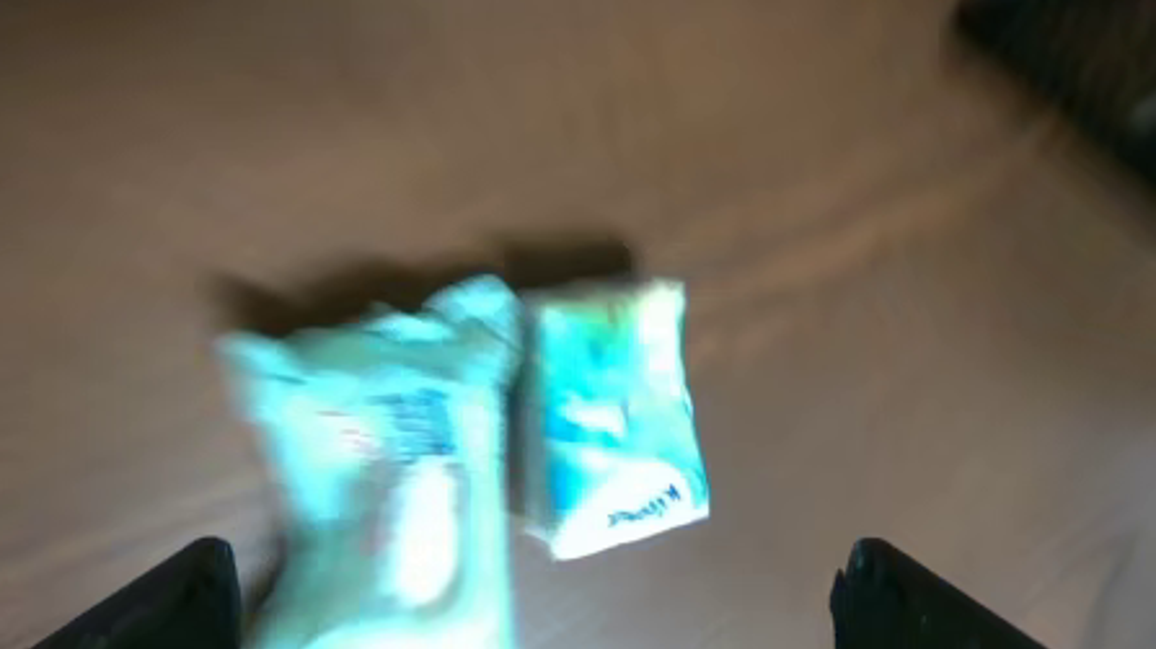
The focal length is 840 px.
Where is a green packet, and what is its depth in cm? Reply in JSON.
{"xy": [614, 477], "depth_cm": 23.2}
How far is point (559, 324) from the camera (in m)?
0.230
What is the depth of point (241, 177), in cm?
22.6
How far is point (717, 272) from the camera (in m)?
0.287
